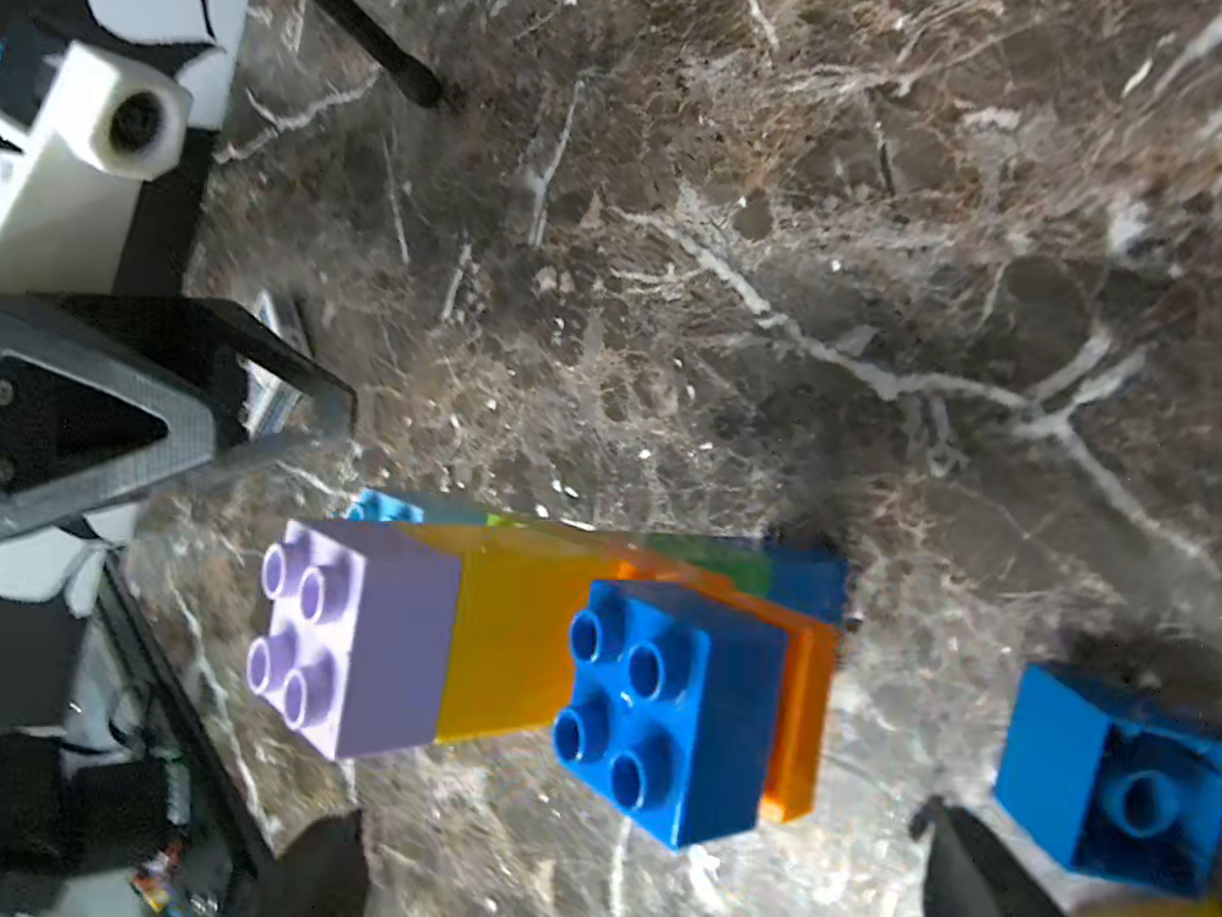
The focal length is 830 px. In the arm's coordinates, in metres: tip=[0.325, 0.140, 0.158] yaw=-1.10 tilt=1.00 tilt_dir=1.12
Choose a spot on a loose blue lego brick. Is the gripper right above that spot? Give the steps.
Loose blue lego brick: at (1118, 788)
Where the gripper would land: (1024, 749)
Gap right in the image ≈ 0.019 m
Gap up in the image ≈ -0.005 m
Image right, in the arm's axes = (cos(yaw), sin(yaw)) = (cos(-1.10), sin(-1.10)) = (0.454, -0.891)
Image up, in the arm's axes = (-sin(yaw), cos(yaw)) = (0.891, 0.454)
Move = gap right × image right + gap up × image up = 0.019 × (0.454, -0.891) + (-0.005) × (0.891, 0.454) = (0.004, -0.019) m
Target = tip + move = (0.325, 0.140) + (0.004, -0.019) = (0.329, 0.121) m
Distance to move = √(0.004² + (-0.019)²) = 0.019 m
Lined up (within 0.02 m)? 0.019 < 0.02, so yes
